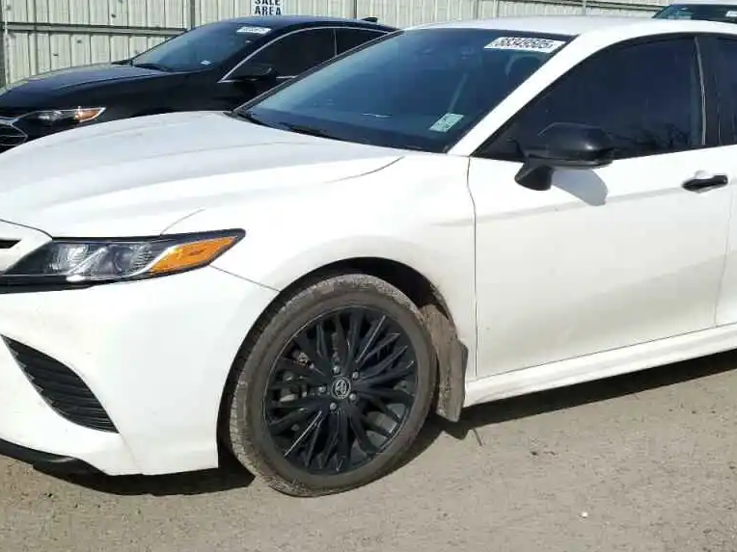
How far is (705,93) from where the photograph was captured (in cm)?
430

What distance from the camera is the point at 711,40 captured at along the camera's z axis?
4409 mm

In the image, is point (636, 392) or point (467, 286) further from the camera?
point (636, 392)

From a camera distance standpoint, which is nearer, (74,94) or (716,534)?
(716,534)

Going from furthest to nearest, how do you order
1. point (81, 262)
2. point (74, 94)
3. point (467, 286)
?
point (74, 94), point (467, 286), point (81, 262)

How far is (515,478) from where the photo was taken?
147 inches

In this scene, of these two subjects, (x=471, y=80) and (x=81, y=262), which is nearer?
(x=81, y=262)

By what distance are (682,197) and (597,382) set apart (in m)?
1.04

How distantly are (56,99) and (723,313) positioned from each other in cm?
528

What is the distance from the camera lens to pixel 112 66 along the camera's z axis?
892 cm

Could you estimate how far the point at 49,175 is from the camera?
3557mm

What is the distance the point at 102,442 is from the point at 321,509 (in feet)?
2.56

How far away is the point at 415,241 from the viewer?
3491mm

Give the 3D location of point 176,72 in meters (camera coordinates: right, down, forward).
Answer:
(-1.58, -1.67, 8.41)

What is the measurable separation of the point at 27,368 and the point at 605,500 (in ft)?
6.53

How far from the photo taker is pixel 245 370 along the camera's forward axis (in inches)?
127

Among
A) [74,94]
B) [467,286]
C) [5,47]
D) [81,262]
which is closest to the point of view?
[81,262]

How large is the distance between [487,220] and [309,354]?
0.82 meters

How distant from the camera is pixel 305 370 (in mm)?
3357

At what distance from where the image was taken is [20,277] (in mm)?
3115

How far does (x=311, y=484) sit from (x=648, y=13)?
21.4m

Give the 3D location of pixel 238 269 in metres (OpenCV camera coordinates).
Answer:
(-0.40, -0.02, 3.14)

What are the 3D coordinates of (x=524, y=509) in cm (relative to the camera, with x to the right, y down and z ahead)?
(54, 81, 350)
